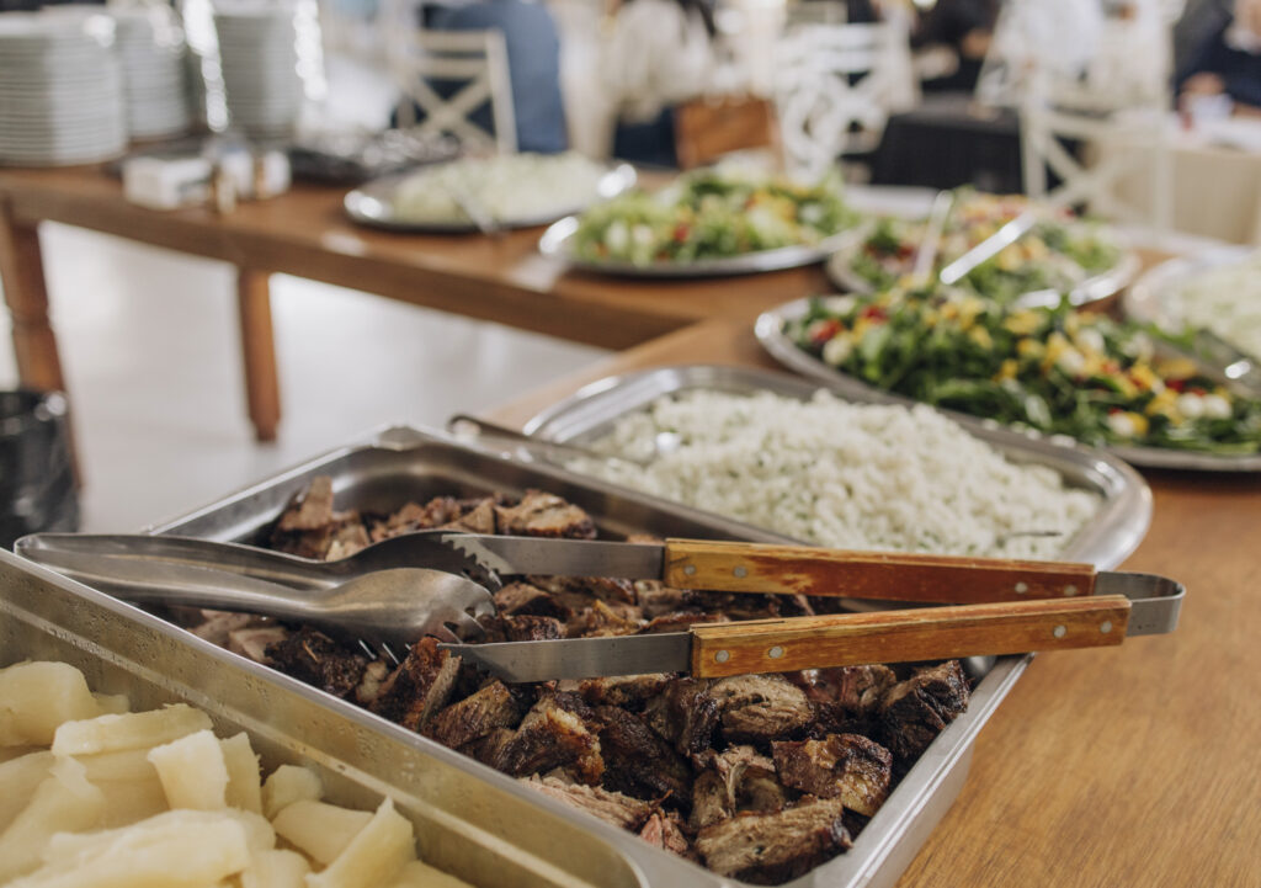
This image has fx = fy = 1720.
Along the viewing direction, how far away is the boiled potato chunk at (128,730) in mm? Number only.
541
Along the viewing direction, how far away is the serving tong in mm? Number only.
624
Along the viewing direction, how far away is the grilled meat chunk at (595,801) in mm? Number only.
548
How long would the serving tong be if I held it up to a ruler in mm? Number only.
409
